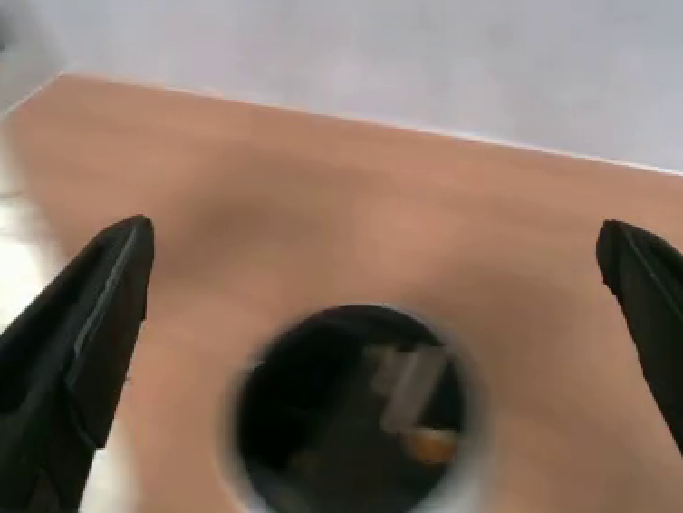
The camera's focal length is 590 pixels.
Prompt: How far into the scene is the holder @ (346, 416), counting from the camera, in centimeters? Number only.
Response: 33.7

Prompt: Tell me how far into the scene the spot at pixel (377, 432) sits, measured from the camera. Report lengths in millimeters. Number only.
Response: 327

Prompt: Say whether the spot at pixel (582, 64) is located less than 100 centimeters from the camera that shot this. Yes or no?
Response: yes

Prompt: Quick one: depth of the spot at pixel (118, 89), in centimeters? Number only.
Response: 107.6

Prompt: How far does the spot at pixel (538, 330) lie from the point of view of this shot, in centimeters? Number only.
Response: 57.8

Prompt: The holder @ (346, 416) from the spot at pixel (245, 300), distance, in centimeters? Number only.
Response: 35.9

